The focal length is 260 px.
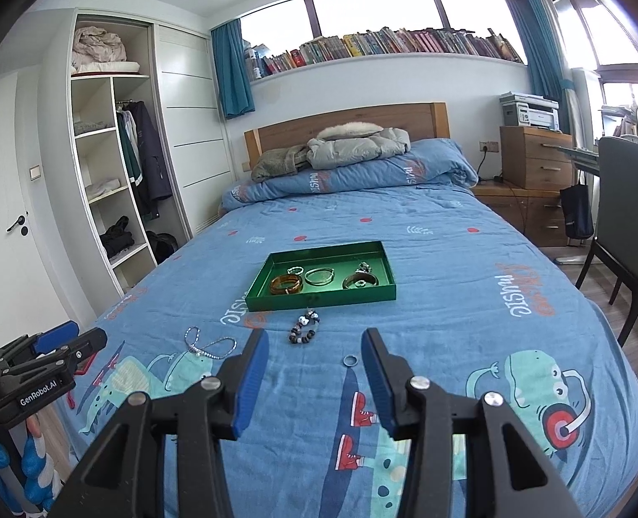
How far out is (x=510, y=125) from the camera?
4.274 ft

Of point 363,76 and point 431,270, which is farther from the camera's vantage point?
point 363,76

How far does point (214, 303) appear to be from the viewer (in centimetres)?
57.3

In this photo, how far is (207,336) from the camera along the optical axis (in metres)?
0.47

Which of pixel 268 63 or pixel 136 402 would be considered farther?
pixel 268 63

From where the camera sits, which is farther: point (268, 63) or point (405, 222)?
point (268, 63)

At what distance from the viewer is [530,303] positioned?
0.36 m

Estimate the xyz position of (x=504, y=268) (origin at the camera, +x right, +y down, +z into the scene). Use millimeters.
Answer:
(429, 19, 485)

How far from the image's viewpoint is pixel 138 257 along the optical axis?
4.500 feet

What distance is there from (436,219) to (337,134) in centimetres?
94.2

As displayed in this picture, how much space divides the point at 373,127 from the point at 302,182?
23.47 inches

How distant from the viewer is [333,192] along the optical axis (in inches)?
57.08

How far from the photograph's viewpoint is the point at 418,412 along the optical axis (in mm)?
66

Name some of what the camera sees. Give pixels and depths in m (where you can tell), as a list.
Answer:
- dark beaded bracelet (303, 335)
- small ring (350, 360)
- green tray (319, 300): 0.489 m
- silver bead necklace (209, 346)

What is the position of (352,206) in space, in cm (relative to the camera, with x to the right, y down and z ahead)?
(14.9, -23.2, 112.1)

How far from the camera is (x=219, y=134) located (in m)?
1.90

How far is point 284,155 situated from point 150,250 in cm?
103.0

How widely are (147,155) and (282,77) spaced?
118.4 centimetres
